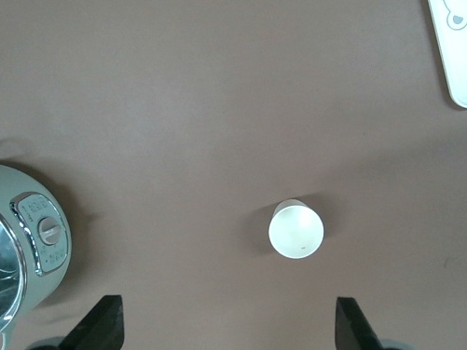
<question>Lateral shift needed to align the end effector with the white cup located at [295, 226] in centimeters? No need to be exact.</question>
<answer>right 7cm</answer>
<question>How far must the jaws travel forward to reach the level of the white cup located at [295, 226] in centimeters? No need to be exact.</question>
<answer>35cm</answer>
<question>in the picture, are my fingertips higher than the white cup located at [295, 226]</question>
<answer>no</answer>
